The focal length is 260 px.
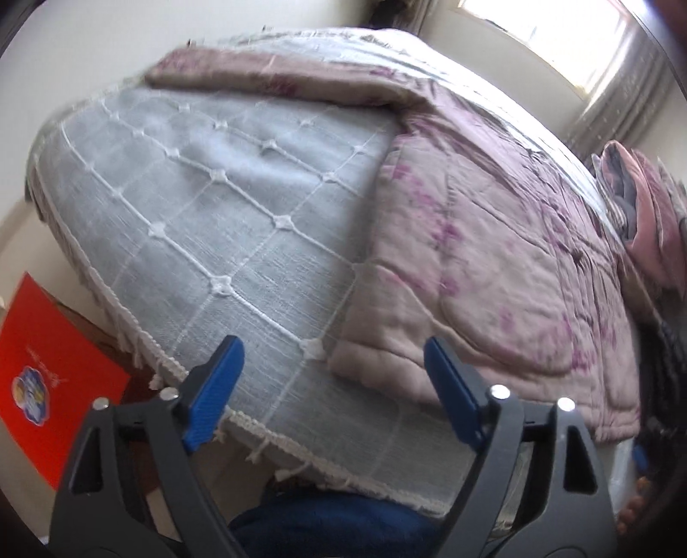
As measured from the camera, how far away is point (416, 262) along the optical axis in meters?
0.165

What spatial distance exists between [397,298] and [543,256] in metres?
0.209

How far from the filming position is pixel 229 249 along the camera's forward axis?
0.176 metres

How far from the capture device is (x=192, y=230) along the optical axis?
0.175 m

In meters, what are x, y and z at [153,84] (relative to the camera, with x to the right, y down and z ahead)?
(-0.281, -0.294, 0.258)

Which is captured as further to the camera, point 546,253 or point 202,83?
point 202,83

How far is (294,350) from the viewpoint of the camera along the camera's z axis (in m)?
0.154

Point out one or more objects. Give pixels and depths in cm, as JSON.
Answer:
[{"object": "pink floral padded jacket", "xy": [493, 258], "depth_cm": 19.1}, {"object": "grey bedspread", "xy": [206, 206], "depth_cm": 18.8}]

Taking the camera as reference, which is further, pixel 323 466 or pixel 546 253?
pixel 546 253

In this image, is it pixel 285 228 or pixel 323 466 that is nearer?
pixel 323 466

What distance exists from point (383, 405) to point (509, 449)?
11.0 cm

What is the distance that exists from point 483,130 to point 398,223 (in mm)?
392

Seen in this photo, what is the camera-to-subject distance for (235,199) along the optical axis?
0.198 metres

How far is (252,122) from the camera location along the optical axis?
0.842 feet

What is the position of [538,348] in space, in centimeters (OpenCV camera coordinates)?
(16.2, 6.0, 15.5)

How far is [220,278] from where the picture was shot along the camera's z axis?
0.164m

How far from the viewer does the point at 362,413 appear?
14.3 cm

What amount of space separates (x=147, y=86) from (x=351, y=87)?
12.57 inches
